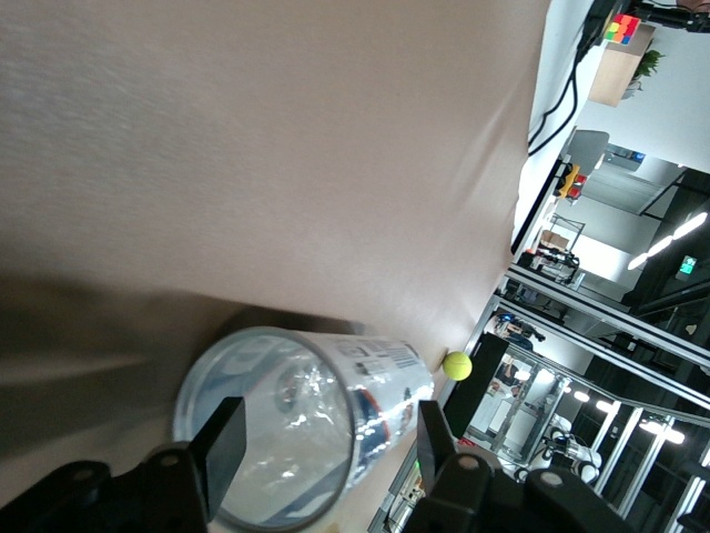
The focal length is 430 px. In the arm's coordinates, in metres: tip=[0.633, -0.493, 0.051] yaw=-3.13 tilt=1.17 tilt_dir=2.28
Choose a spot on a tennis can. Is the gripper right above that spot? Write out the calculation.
Tennis can: pixel (298, 422)
Spot straight below the gripper: (331, 433)
Error right in the picture ≈ 0.003 m
Error up in the picture ≈ -0.026 m, after correcting for the viewing angle (in raw pixels, the point is above the landing spot)
Picture right, in the arm's axes = (cos(yaw), sin(yaw)) = (cos(-3.13), sin(-3.13)) = (-1.000, -0.012)
Picture up, in the arm's axes = (-sin(yaw), cos(yaw)) = (0.012, -1.000)
Move = error right · picture right + error up · picture up = 0.003 · (-1.000, -0.012) + (-0.026) · (0.012, -1.000) = (-0.003, 0.026) m
Target = tip + move = (0.633, -0.493) + (-0.003, 0.026) = (0.630, -0.467) m
Length of the move = √((-0.003)² + 0.026²) = 0.026 m
Lined up (within 0.02 m)? 0.026 ≥ 0.02, so no
